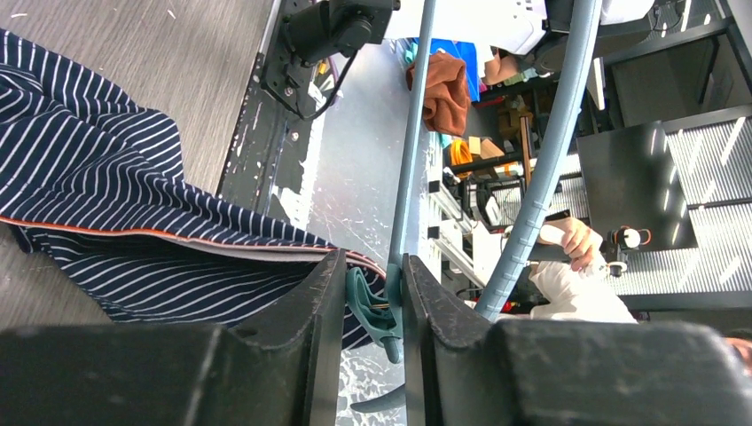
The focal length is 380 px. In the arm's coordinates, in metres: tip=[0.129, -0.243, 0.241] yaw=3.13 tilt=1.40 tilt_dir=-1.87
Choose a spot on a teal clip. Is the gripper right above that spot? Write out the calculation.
Teal clip: pixel (379, 319)
Where the gripper would land: (120, 296)
Error right in the picture ~ 0.003 m
Error up in the picture ~ -0.021 m
Picture right, in the arm's axes = (cos(yaw), sin(yaw)) = (cos(3.13), sin(3.13)) = (-1.000, 0.012)
Picture up, in the arm's axes = (-sin(yaw), cos(yaw)) = (-0.012, -1.000)
Move = error right * picture right + error up * picture up = 0.003 * (-1.000, 0.012) + (-0.021) * (-0.012, -1.000) = (-0.003, 0.021) m
New position = tip + move = (0.129, -0.243) + (-0.003, 0.021) = (0.126, -0.222) m
Distance to move = sqrt((-0.003)**2 + 0.021**2) = 0.021 m
Lined up (within 0.02 m)? 0.021 >= 0.02, so no
